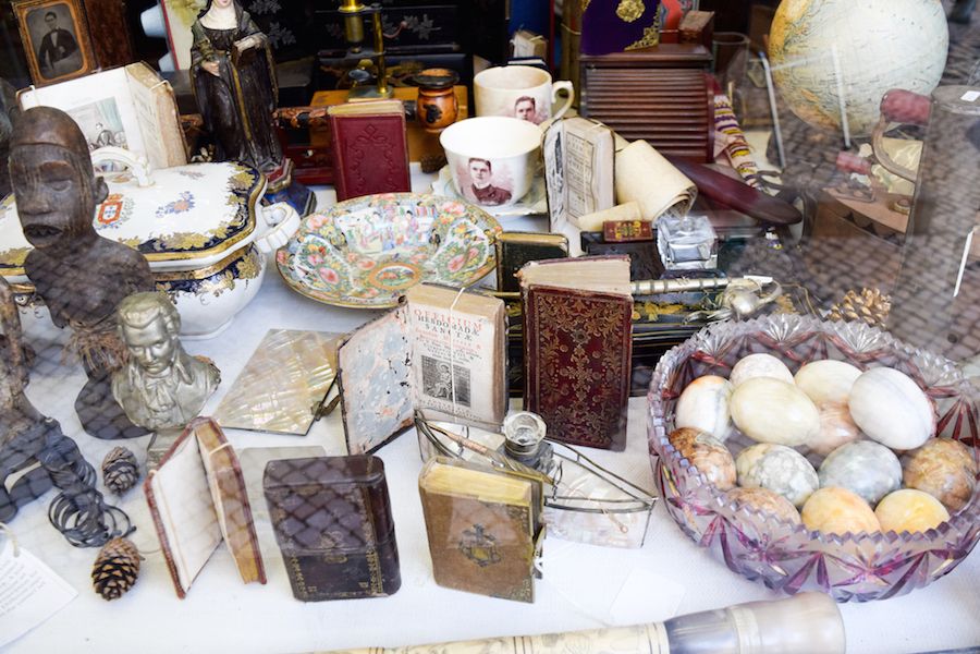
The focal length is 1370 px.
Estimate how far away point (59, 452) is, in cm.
100.1
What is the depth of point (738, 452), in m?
0.964
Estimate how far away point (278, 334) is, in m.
1.181
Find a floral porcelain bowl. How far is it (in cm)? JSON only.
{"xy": [387, 247], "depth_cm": 128.4}
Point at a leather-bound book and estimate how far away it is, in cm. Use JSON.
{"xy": [578, 348], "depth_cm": 101.8}
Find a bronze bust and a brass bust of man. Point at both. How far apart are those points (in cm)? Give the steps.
Bronze bust: pixel (75, 251), depth ≈ 101.1 cm
Brass bust of man: pixel (159, 366), depth ≈ 97.5 cm
Gap in the image plane ≈ 11.0 cm
Depth gap = 101.1 - 97.5 = 3.6 cm
Straight-line distance = √(gap in the image plane² + depth gap²) = √(11.0² + 3.6²) = 11.6 cm
